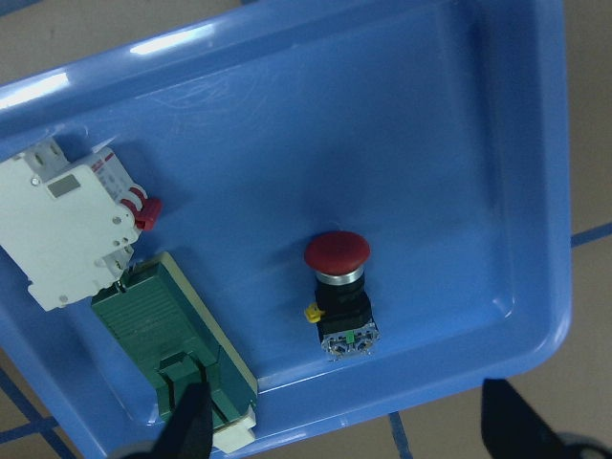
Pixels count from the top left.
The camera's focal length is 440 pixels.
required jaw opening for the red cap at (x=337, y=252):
3.4 cm
